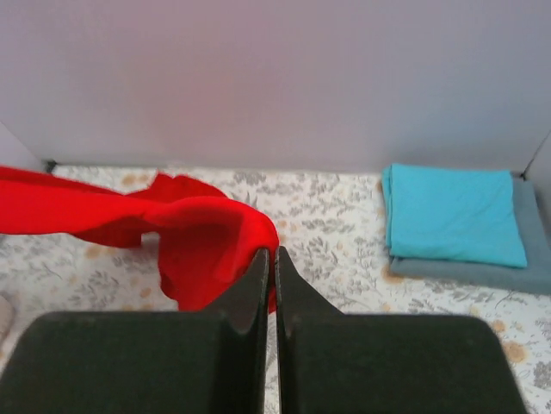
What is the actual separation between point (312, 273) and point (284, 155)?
0.932 feet

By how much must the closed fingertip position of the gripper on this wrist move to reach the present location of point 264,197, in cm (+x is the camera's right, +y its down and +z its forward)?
(-2.3, -4.7, 59.5)

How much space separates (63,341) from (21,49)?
849 millimetres

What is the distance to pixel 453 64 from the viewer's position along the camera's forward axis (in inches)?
21.29

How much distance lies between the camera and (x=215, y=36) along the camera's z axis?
1.873 feet

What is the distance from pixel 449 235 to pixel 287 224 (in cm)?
30.0

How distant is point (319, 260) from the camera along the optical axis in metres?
0.637

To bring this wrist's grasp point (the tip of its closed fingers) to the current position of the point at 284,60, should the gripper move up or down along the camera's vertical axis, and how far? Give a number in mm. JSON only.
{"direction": "up", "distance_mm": 279}

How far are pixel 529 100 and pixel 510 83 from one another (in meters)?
0.054

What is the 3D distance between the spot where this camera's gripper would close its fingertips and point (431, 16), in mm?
511

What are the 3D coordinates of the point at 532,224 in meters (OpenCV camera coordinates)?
(0.449, 0.024, 0.585)

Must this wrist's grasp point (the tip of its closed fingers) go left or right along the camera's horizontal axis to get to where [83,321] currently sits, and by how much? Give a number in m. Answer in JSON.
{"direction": "left", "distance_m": 0.018}

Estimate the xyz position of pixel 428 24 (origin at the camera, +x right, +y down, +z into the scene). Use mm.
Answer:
(228, -278, 500)

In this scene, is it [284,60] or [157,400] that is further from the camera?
[284,60]

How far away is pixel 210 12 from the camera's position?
21.25 inches

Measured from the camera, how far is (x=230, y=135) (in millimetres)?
746

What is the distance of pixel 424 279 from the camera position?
1.928ft

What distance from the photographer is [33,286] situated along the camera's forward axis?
686 millimetres

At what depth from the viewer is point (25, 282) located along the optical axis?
696 mm

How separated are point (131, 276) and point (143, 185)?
244mm

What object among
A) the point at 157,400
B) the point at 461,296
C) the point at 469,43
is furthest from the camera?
the point at 461,296

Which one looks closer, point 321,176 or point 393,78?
point 393,78

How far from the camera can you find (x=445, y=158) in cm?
70.0

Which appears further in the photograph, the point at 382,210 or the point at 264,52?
the point at 382,210

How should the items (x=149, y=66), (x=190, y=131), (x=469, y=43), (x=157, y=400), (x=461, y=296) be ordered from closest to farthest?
(x=157, y=400) < (x=469, y=43) < (x=461, y=296) < (x=149, y=66) < (x=190, y=131)

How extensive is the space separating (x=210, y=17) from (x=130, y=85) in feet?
0.794

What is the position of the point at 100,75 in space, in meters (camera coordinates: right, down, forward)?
(-0.354, -0.272, 0.675)
